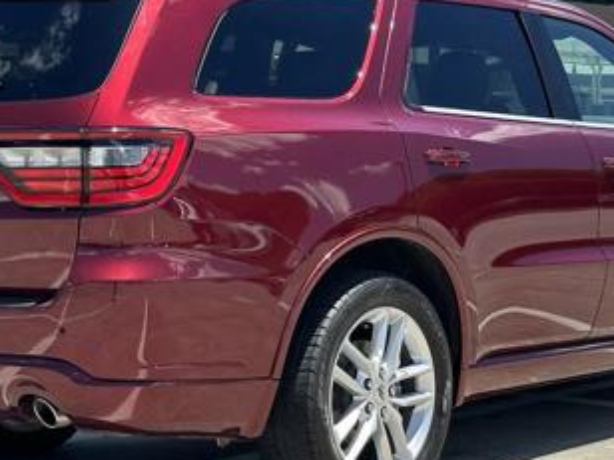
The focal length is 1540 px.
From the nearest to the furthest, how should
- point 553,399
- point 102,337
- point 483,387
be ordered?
point 102,337, point 483,387, point 553,399

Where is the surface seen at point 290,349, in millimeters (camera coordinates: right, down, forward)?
(-55, 390, 5049)

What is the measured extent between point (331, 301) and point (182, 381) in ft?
2.11

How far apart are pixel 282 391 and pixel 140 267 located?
717 mm

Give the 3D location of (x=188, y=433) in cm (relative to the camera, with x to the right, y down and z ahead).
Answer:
(-37, 63, 481)

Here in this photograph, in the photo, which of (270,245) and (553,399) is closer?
(270,245)

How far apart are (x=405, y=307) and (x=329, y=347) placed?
408 mm

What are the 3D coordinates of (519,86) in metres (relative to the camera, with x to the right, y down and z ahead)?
(0.84, -0.57, 6.13)

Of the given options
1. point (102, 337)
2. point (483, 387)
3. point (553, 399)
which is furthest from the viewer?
point (553, 399)

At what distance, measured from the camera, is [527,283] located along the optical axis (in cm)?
585

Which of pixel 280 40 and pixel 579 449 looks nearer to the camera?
pixel 280 40

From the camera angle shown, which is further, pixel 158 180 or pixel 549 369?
pixel 549 369

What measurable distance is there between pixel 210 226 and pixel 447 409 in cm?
129

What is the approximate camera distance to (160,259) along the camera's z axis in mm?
4628

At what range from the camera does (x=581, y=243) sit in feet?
20.2

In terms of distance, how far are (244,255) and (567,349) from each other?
1861 millimetres

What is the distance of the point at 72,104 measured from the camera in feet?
15.5

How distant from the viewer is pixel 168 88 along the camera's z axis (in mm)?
4800

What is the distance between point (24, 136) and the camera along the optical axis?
15.4 ft

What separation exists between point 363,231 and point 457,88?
955 mm

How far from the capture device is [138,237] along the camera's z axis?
461 centimetres

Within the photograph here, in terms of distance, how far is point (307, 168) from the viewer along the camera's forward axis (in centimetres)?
500

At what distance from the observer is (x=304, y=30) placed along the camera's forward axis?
5.34m
